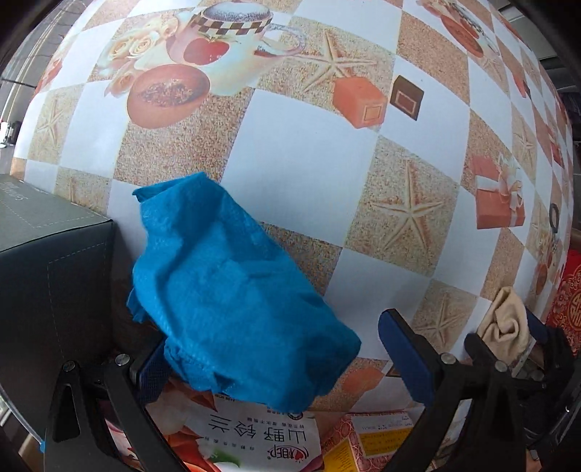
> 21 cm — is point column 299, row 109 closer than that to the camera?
yes
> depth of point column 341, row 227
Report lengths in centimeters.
10.7 cm
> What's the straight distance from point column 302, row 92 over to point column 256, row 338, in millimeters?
108 mm
